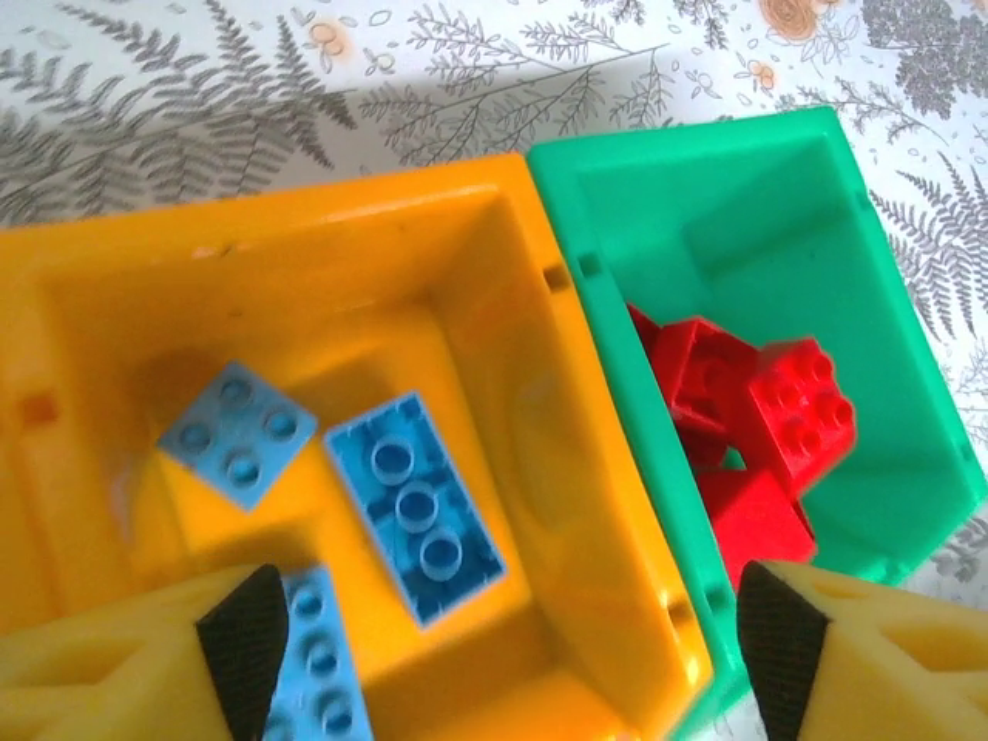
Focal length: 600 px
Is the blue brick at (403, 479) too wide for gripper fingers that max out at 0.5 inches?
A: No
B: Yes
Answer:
B
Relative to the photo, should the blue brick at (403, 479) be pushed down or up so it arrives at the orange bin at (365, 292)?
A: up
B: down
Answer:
A
